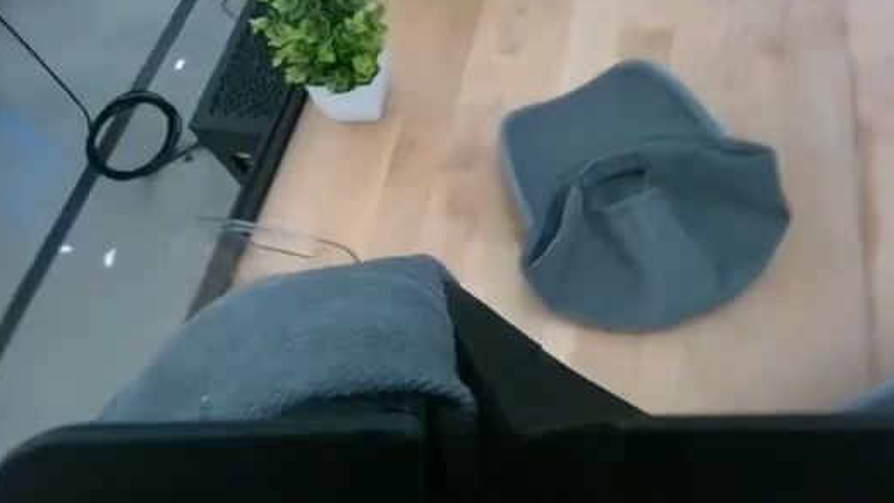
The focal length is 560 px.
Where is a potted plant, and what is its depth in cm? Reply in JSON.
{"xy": [320, 24], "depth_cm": 45.3}
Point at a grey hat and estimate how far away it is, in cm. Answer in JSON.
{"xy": [651, 203], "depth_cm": 42.7}
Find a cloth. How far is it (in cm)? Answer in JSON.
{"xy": [366, 337], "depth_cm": 7.6}
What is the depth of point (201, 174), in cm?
170.2
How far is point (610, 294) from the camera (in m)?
0.42
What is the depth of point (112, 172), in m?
1.65
